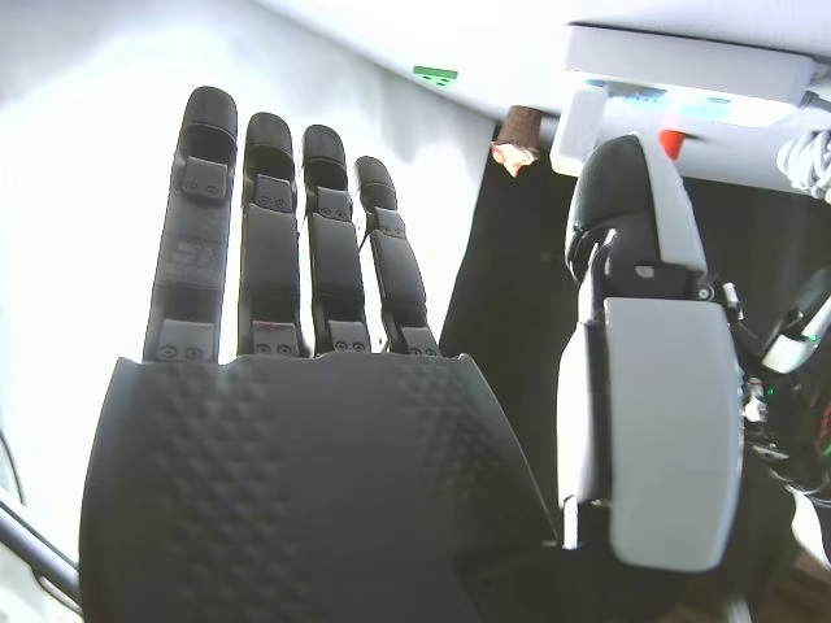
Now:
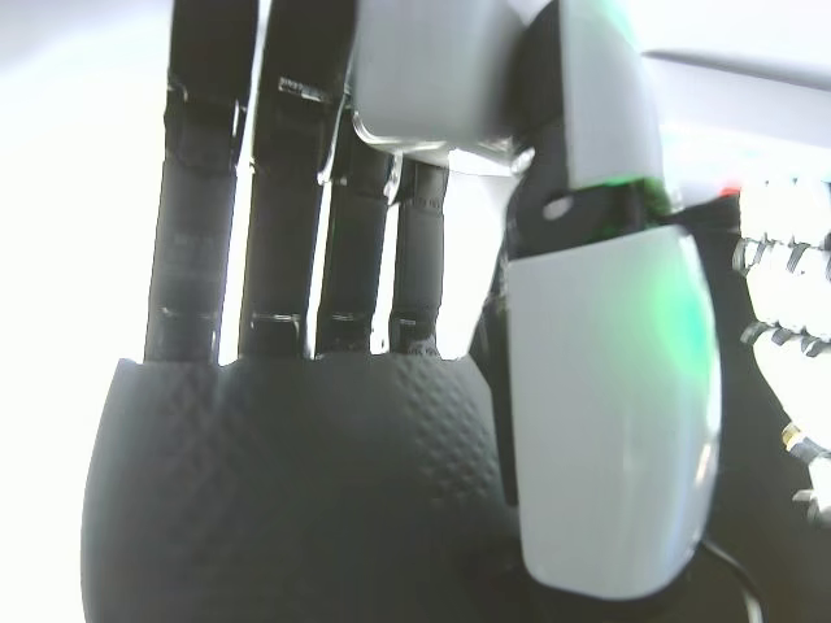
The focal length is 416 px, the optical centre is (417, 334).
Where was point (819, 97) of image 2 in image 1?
[693, 52]
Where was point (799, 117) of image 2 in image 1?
[681, 66]
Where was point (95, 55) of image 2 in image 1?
[142, 45]
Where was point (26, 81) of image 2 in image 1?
[89, 68]
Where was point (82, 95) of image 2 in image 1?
[133, 79]
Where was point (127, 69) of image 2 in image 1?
[167, 56]
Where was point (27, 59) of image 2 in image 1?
[90, 50]
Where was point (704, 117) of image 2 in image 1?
[617, 70]
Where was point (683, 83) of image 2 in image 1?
[602, 47]
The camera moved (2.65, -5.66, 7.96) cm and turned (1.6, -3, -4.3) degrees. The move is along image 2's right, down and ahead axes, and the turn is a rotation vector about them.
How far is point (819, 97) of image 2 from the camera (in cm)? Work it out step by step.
In image 1: (693, 52)
Lens distortion: too large to triangulate
Depth by eye ≈ 17.0 cm
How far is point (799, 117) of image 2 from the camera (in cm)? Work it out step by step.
In image 1: (681, 66)
Lens distortion: too large to triangulate
Depth by eye ≈ 17.4 cm
